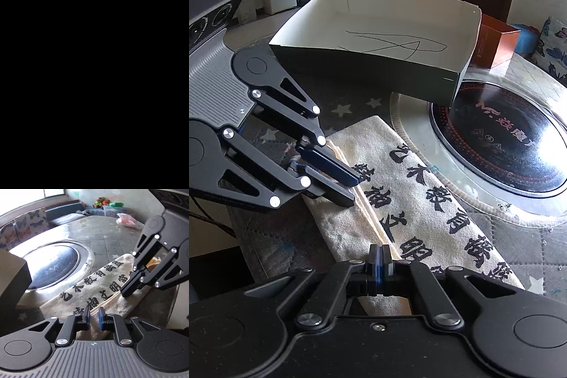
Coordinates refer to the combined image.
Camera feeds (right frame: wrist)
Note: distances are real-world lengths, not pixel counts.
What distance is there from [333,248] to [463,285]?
0.12 m

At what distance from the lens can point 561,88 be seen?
0.40 meters

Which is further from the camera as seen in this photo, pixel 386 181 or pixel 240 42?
pixel 240 42

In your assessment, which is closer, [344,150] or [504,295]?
[504,295]

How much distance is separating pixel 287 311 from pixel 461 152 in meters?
0.24

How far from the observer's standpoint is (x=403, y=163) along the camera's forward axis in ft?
0.71

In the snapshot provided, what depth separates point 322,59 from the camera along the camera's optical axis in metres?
0.28

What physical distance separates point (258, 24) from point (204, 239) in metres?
3.48

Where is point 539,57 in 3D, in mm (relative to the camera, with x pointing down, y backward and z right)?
(-983, -1214, 1189)

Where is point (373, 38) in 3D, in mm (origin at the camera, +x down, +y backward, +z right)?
(-256, -341, -8)

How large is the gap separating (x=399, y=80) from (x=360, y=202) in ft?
0.57

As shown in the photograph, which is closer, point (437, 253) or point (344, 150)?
point (437, 253)

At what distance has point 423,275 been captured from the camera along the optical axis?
0.285ft

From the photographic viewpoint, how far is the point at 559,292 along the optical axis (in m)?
0.16

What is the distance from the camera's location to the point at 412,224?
18.7 cm

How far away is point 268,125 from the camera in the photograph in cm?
26.7

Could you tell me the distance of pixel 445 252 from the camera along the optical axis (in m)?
0.17
